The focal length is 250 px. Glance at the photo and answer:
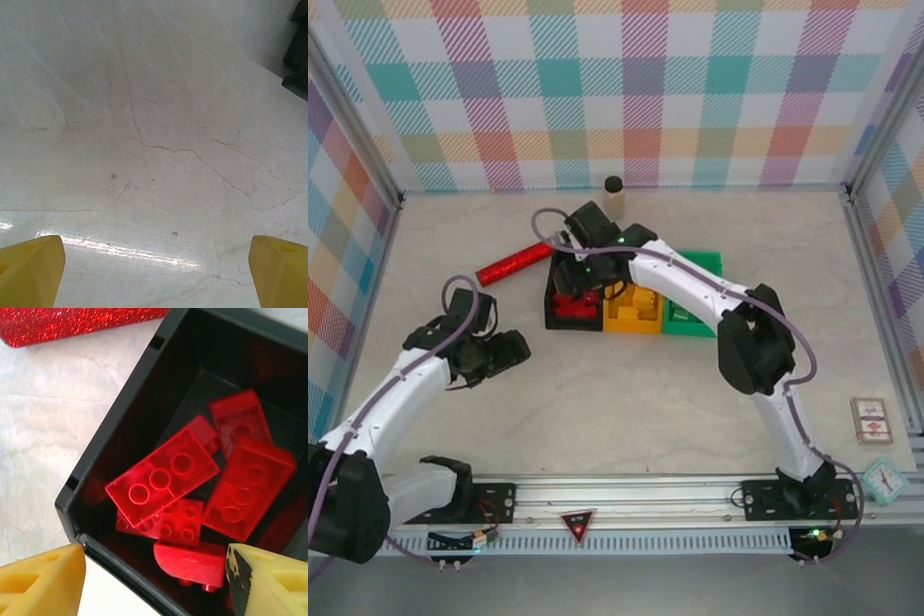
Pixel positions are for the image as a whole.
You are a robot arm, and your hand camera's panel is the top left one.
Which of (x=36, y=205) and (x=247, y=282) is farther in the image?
(x=247, y=282)

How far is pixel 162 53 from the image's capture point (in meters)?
0.154

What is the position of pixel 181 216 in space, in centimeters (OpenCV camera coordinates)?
(1.9, 4.4, 17.6)

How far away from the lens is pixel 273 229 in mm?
201

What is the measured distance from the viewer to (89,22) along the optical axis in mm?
140

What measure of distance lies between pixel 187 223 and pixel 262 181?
0.066 meters

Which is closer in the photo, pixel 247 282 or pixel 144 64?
pixel 144 64

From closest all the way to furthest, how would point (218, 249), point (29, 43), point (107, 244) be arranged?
point (29, 43) < point (107, 244) < point (218, 249)

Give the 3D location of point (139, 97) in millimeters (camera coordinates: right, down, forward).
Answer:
(-9, -34, 154)

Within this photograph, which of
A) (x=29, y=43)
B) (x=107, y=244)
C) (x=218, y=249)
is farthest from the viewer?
(x=218, y=249)

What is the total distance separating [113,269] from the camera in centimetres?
16.8

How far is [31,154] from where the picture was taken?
14.3 centimetres

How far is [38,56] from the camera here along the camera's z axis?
13.6cm

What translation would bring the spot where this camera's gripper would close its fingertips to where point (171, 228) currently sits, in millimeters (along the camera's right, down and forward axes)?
(11, 17, 83)

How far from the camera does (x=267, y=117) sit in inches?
7.18

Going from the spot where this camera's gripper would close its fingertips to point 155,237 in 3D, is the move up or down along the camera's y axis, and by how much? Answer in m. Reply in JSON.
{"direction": "down", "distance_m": 0.022}

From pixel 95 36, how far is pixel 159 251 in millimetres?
144

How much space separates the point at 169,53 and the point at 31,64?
0.079 metres

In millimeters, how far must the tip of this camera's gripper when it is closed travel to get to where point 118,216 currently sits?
74

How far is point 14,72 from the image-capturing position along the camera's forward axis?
5.27 inches

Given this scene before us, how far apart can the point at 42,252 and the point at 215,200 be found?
131 mm

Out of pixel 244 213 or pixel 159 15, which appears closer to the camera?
pixel 159 15

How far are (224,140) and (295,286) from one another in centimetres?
12.1

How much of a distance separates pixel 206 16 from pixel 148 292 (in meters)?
0.190

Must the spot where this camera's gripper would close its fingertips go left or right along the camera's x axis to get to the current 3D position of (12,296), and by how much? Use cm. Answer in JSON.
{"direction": "left", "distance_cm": 3.6}

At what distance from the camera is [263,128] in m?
0.183

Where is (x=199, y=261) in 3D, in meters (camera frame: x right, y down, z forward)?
(0.034, 0.080, 0.186)
